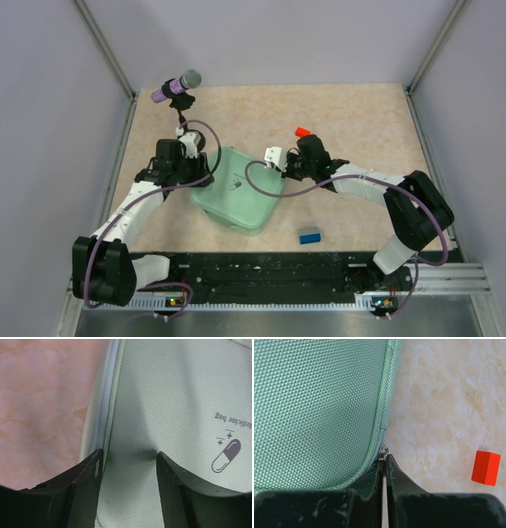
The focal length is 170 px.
Operator: How far away does the medicine kit near (301,410) sit from the point where this was shot? Tell me briefly.
Robot: Depth: 10.7 cm.
Operator: What's the depth of the table near (443,386) in this frame? Tell me briefly.
Robot: It's roughly 24.3 cm from the lens.
Operator: need distance the medicine kit near (301,410) to the table near (443,386)
Tell me briefly.
Robot: roughly 20.3 cm
Operator: Give the 3D distance separating the orange-red block near (486,467) and point (366,463). Tell me briefly.
Robot: My estimate is 21.5 cm.
Operator: Estimate the distance between the camera and point (415,385). Tell me briefly.
Robot: That's 22.7 cm.
Operator: how far away is the orange-red block near (486,467) from the camera in this shot
Tell me briefly.
Robot: The depth is 24.9 cm.
